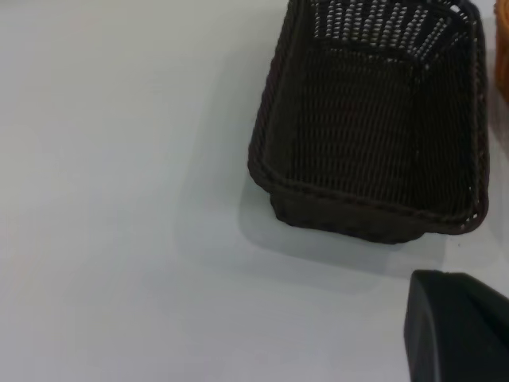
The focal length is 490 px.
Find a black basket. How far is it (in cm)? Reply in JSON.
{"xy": [374, 119], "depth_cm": 57.3}
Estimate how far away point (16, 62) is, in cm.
61.7
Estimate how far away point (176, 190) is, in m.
0.53
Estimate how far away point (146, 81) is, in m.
0.61
